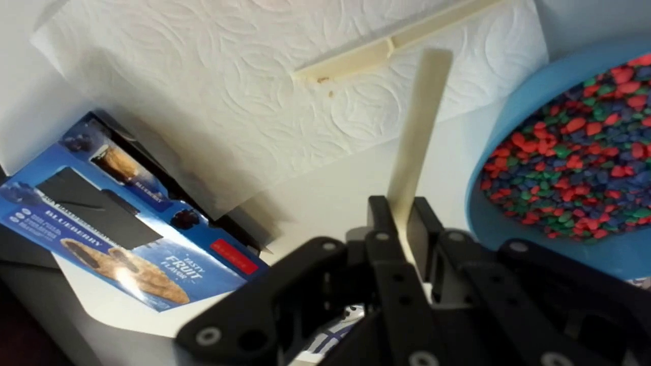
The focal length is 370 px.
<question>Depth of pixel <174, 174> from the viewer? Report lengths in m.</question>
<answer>~0.308 m</answer>
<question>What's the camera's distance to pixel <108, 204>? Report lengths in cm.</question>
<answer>~28.9 cm</answer>
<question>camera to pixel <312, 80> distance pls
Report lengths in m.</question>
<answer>~0.243 m</answer>
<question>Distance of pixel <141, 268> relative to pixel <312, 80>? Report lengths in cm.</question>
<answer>~24.6 cm</answer>
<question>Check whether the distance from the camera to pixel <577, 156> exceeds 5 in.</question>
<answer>yes</answer>
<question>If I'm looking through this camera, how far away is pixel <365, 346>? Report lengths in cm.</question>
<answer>~8.3 cm</answer>
